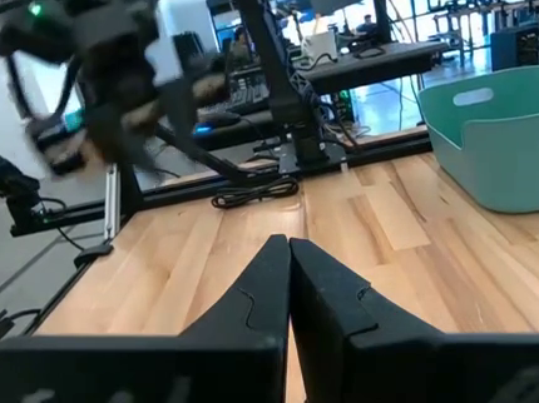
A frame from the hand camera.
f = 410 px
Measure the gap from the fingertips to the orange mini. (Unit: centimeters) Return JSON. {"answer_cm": null}
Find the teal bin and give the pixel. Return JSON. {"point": [538, 128]}
